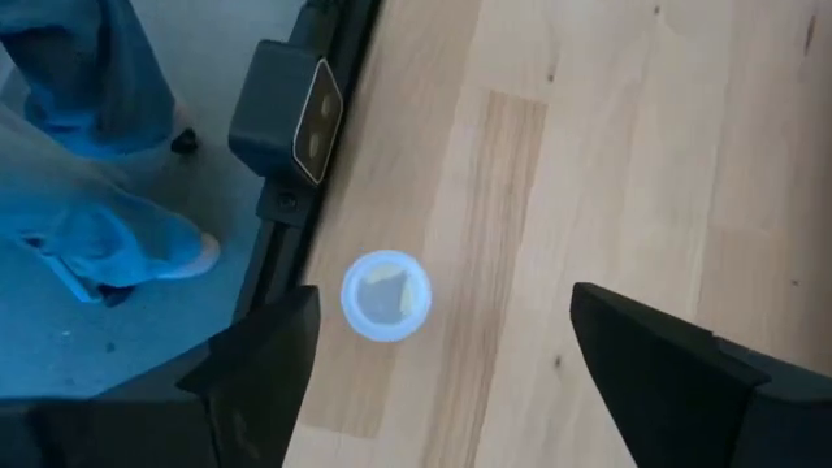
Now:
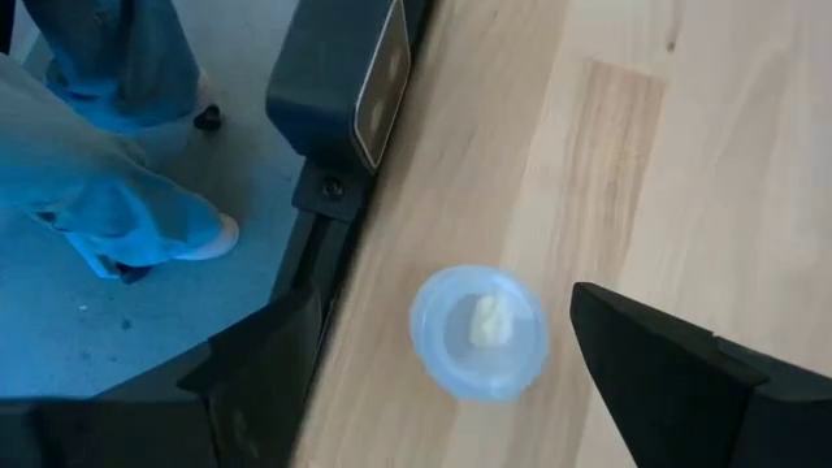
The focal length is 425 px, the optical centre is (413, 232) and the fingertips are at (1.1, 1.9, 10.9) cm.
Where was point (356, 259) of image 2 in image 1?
[309, 258]
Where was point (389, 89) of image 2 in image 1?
[323, 122]
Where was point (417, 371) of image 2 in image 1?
[360, 341]
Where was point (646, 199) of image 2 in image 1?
[535, 198]
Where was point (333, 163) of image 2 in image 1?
[285, 181]
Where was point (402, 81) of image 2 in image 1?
[336, 114]
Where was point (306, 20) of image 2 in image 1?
[256, 78]
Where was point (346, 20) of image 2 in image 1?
[285, 77]
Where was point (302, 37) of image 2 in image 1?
[253, 88]
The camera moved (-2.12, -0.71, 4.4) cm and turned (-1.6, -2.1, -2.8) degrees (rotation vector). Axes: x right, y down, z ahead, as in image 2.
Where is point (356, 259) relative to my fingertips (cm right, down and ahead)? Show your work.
In image 1: (309, 258)
Lens distortion: small
Corrected for the turn = (309, 258) rotated by (1.6, 2.1, 2.8) degrees = (325, 241)
Disparity in x = 325 − 356 = -31 px
Pixels from centre = 325 − 413 = -88 px
Depth = (focal length × move right − pixels from centre × move ahead) / disparity = (425 × (-2.12) − (-88) × 4.4) / (-31) = (-901 − (-387.2)) / (-31) = -513.8 / (-31) = 16.6 cm
Right of the camera = (x − centre x) × depth / focal length = (356 − 413) × 16.6 / 425 = -2.2 cm
Down from the camera = (y − centre y) × depth / focal length = (259 − 232) × 16.6 / 425 = 1.1 cm
Offset = (right, down, depth) − fingertips = (-2.2, 1.1, 16.6) − (1.1, 1.9, 10.9) = (-3.3, -0.8, 5.7) cm
Between the fingers? no
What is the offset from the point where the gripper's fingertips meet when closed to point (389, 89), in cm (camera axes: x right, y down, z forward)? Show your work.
In image 1: (323, 122)
Lens distortion: small
Corrected for the turn = (323, 122) rotated by (1.6, 2.1, 2.8) degrees = (344, 106)
Disparity in x = 344 − 389 = -45 px
Pixels from centre = 344 − 413 = -69 px
Depth = (focal length × move right − pixels from centre × move ahead) / disparity = (425 × (-2.12) − (-69) × 4.4) / (-45) = (-901 − (-303.6)) / (-45) = -597.4 / (-45) = 13.3 cm
Right of the camera = (x − centre x) × depth / focal length = (389 − 413) × 13.3 / 425 = -0.8 cm
Down from the camera = (y − centre y) × depth / focal length = (89 − 232) × 13.3 / 425 = -4.5 cm
Offset = (right, down, depth) − fingertips = (-0.8, -4.5, 13.3) − (1.1, 1.9, 10.9) = (-1.9, -6.4, 2.4) cm
Between the fingers? no
